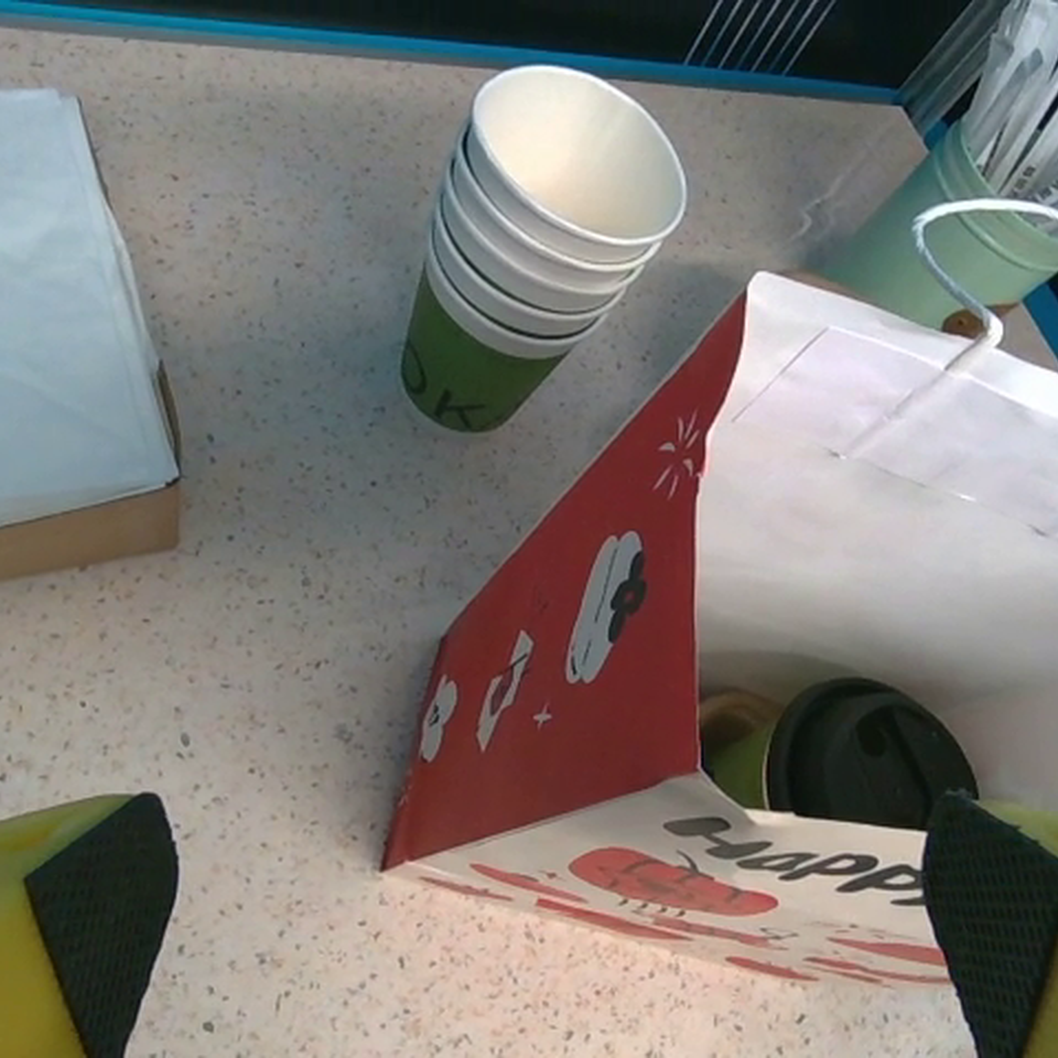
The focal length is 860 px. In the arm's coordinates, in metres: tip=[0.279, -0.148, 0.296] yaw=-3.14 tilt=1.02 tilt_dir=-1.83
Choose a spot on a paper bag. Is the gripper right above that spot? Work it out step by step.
Paper bag: at (834, 497)
Going straight down, the gripper lands at: (263, 941)
Gap right in the image ≈ 0.127 m
Gap up in the image ≈ 0.118 m
Image right, in the arm's axes = (cos(yaw), sin(yaw)) = (cos(-3.14), sin(-3.14)) = (-1.000, -0.002)
Image up, in the arm's axes = (-sin(yaw), cos(yaw)) = (0.002, -1.000)
Move = gap right × image right + gap up × image up = 0.127 × (-1.000, -0.002) + 0.118 × (0.002, -1.000) = (-0.127, -0.118) m
Target = tip + move = (0.279, -0.148) + (-0.127, -0.118) = (0.152, -0.266) m
Distance to move = √((-0.127)² + (-0.118)²) = 0.173 m
Lined up (within 0.02 m)? 0.173 ≥ 0.02, so no
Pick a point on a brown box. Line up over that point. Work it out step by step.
Brown box: at (137, 523)
Going straight down, the gripper lands at: (263, 941)
Gap right in the image ≈ -0.076 m
Gap up in the image ≈ 0.148 m
Image right, in the arm's axes = (cos(yaw), sin(yaw)) = (cos(-3.14), sin(-3.14)) = (-1.000, -0.002)
Image up, in the arm's axes = (-sin(yaw), cos(yaw)) = (0.002, -1.000)
Move = gap right × image right + gap up × image up = -0.076 × (-1.000, -0.002) + 0.148 × (0.002, -1.000) = (0.076, -0.148) m
Target = tip + move = (0.279, -0.148) + (0.076, -0.148) = (0.355, -0.296) m
Distance to move = √(0.076² + (-0.148)²) = 0.166 m
Already lined up (within 0.02 m)? 0.166 ≥ 0.02, so no
